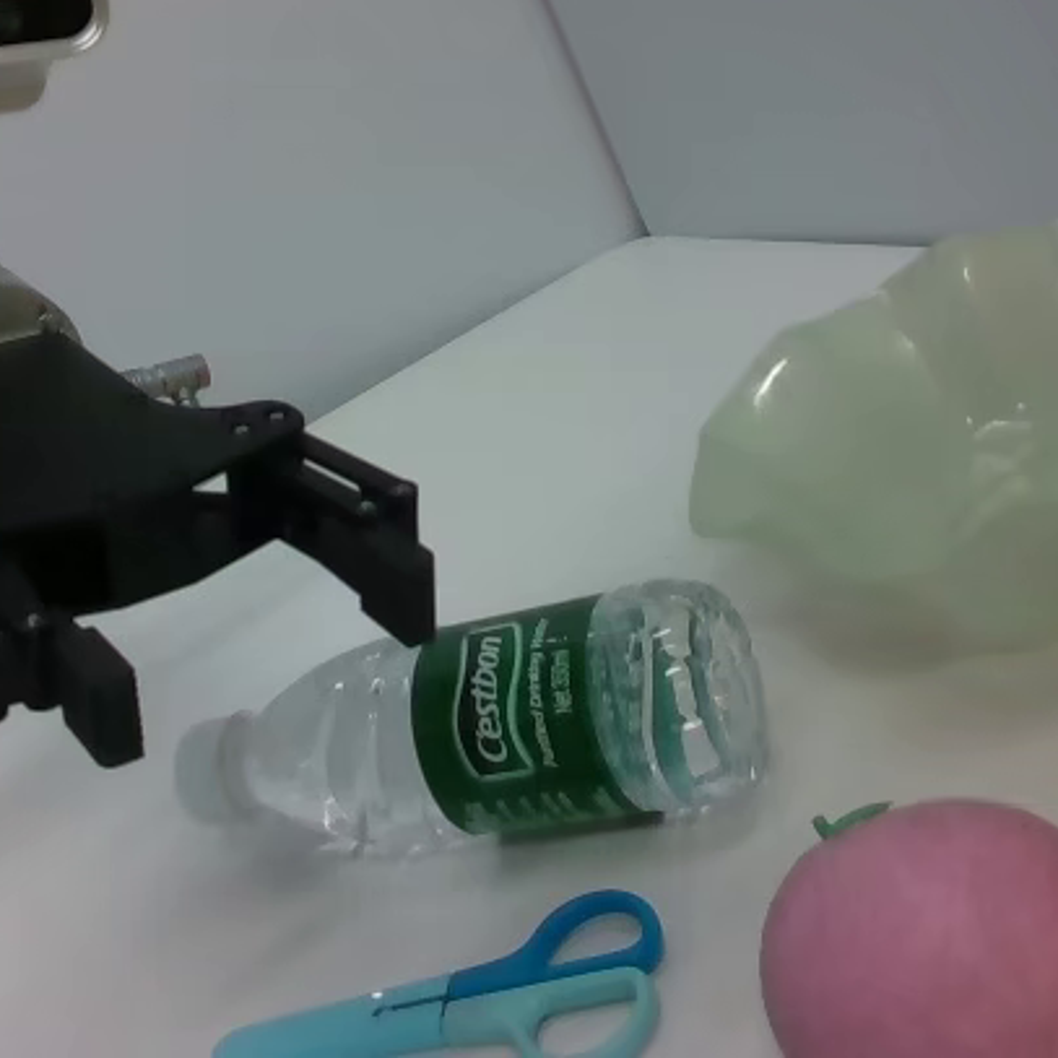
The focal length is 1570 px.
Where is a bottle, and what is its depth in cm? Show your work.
Position in the image: (606, 708)
Endpoints: (454, 628), (482, 831)
Size in the image = √((482 − 454)² + (831 − 628)²) = 205 px
True size ≈ 5.6 cm
Depth = focal length × true size / size in the image = 1570 × 5.6 / 205 = 42.9 cm
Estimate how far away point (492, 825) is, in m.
0.433
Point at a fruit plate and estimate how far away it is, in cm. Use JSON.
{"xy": [999, 445], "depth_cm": 52.3}
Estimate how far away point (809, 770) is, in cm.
42.1
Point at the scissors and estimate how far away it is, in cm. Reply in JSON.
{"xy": [497, 1004], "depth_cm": 37.8}
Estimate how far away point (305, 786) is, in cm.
47.2
